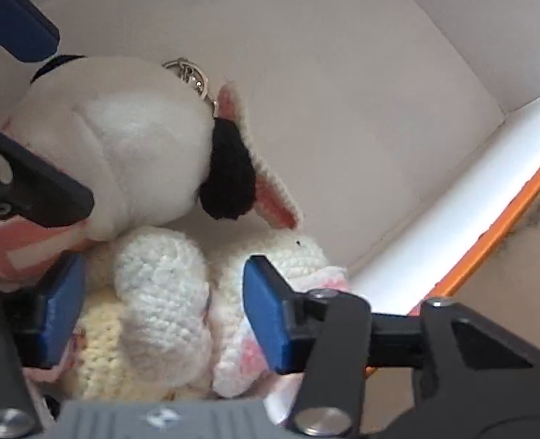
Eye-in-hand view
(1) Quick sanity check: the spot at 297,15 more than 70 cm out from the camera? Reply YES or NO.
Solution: NO
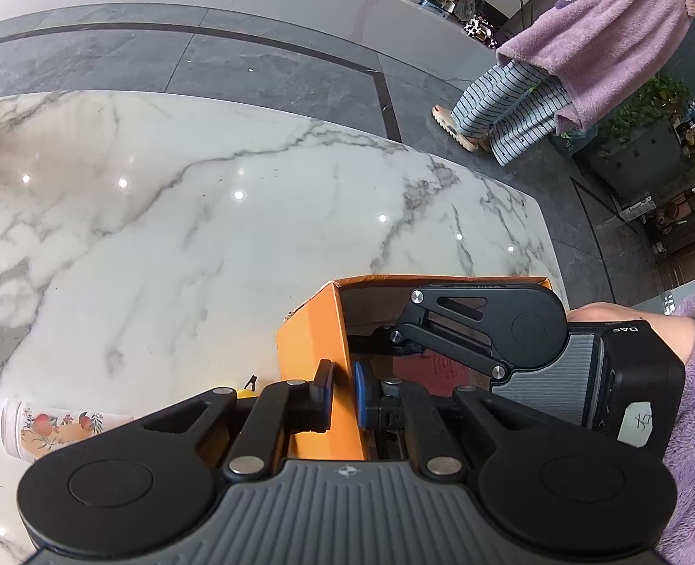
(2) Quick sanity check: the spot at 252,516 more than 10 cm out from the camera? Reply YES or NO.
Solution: NO
